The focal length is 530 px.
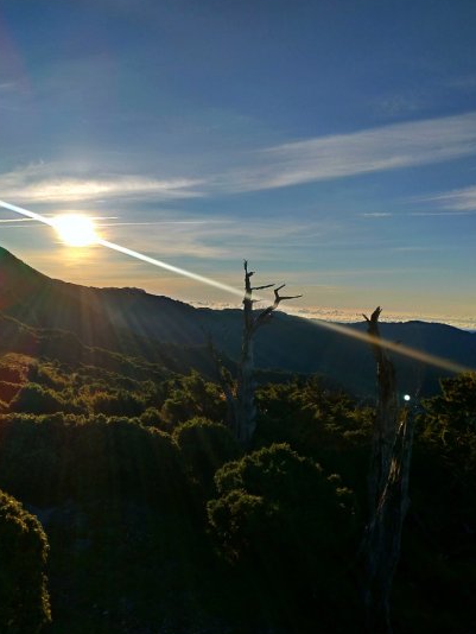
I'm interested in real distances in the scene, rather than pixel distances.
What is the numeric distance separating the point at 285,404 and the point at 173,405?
9.57 metres

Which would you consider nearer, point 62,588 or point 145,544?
point 62,588

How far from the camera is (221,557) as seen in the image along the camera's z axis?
15804 mm

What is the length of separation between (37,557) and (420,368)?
10.8m

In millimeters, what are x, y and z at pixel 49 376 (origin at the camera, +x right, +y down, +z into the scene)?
(-13446, 4299, 38024)

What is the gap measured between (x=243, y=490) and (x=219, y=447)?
6150 millimetres

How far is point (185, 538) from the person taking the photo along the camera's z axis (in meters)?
16.6

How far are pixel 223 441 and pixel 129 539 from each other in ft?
24.3

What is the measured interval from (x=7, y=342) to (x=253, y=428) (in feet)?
130

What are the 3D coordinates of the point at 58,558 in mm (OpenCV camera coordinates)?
(-4883, 6594, 14513)

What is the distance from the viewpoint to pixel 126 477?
1936 centimetres

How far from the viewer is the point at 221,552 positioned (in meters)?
16.0

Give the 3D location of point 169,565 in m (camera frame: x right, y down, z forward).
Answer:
(-1.95, 7.04, 15.03)

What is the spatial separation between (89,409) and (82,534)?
1261 centimetres

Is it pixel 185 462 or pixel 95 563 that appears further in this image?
pixel 185 462

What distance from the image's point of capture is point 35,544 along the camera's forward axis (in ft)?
34.1

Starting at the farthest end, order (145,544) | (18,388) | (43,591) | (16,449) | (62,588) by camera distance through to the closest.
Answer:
1. (18,388)
2. (16,449)
3. (145,544)
4. (62,588)
5. (43,591)

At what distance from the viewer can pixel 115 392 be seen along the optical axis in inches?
1352

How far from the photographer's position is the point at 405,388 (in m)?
17.8

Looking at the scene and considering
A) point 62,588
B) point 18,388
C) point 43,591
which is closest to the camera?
point 43,591

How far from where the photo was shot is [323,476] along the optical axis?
17.3 metres

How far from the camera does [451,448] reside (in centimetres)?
2802

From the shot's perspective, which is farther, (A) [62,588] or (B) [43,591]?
(A) [62,588]
